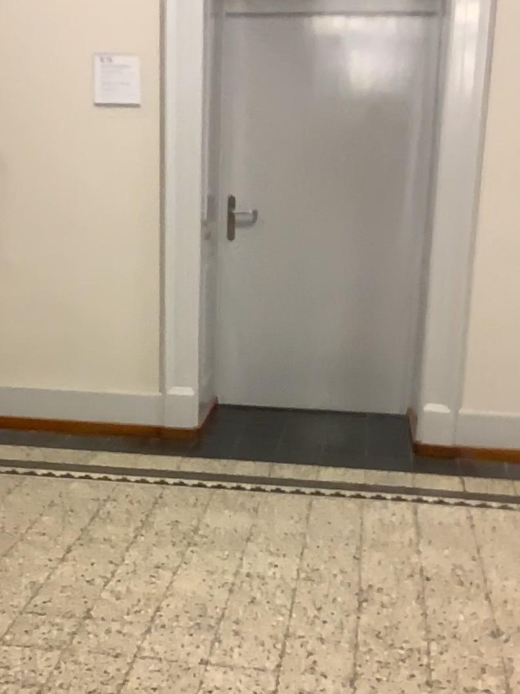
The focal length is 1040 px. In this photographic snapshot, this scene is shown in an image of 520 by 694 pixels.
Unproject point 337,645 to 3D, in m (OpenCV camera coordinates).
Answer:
(0.22, 0.85, 2.96)

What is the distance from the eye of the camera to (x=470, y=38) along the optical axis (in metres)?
4.47

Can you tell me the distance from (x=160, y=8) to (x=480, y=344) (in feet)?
6.68

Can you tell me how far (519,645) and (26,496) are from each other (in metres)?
1.99

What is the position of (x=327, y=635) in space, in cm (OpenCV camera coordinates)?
(20, 84, 302)

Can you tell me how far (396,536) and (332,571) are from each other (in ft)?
1.31

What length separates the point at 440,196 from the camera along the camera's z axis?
469 centimetres

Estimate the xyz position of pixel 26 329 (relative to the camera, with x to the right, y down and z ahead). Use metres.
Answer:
(-1.11, -0.08, 4.93)

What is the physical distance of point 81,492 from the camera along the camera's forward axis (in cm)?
414

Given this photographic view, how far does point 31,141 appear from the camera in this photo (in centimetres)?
475

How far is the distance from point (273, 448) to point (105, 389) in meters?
0.85

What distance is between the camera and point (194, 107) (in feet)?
15.3

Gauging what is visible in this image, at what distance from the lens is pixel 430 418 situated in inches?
187

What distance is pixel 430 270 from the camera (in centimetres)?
474

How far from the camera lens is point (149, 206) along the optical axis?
4.77 meters

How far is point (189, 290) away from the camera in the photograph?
4.83m
